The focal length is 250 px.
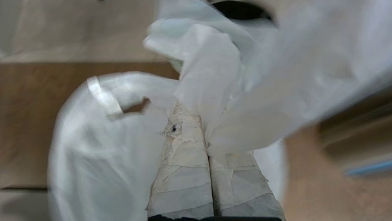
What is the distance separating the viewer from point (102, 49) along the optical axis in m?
0.819

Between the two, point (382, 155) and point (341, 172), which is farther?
point (341, 172)

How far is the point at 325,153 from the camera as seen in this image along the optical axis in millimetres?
723

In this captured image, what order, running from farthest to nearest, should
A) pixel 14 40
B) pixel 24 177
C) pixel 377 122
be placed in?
pixel 14 40, pixel 24 177, pixel 377 122

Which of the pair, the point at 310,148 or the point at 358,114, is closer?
the point at 358,114

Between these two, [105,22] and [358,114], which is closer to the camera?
[358,114]

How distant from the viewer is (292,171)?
0.723m

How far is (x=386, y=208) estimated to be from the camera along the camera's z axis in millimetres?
703

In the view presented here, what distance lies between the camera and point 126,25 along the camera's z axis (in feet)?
2.795

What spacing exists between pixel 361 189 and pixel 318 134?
184 mm

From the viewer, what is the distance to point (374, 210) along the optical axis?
699 millimetres

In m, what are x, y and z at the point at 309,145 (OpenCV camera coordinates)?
(0.326, 0.101, 0.742)

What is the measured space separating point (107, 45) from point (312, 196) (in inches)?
30.45

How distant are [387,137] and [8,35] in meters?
1.107

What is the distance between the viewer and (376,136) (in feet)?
1.847

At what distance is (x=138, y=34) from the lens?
841 mm

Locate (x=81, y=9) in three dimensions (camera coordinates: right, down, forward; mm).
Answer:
(-413, -362, 871)

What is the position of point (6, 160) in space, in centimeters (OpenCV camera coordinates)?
(-55.9, 14.9, 69.8)

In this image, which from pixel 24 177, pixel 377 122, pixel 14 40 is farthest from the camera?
pixel 14 40

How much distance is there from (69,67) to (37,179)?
35.6 centimetres

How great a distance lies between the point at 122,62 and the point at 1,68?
40.9cm

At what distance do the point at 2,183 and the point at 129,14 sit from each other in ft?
2.170

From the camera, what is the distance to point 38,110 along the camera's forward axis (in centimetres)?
74.7
